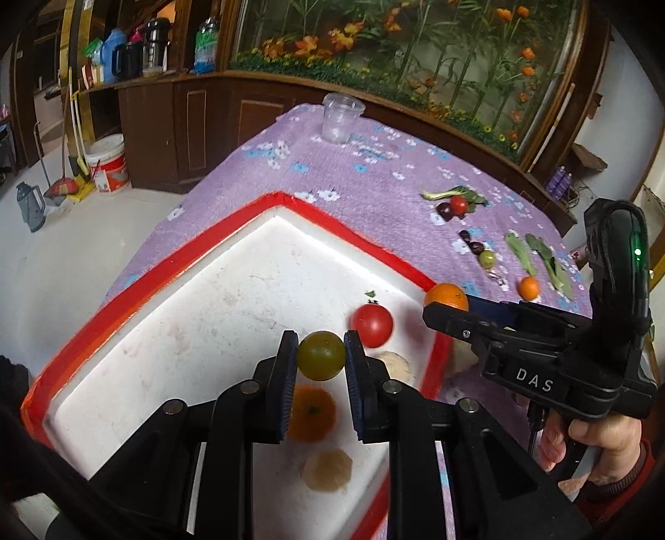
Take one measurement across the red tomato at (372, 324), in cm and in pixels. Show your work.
True size: about 3.2 cm
Edge pixels: (358, 308), (387, 341)
Size in pixels = sqrt((387 - 358)^2 + (341 - 308)^2) = 44 px
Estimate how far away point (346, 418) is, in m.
0.147
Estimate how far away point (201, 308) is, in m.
0.172
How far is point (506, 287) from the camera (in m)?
0.287
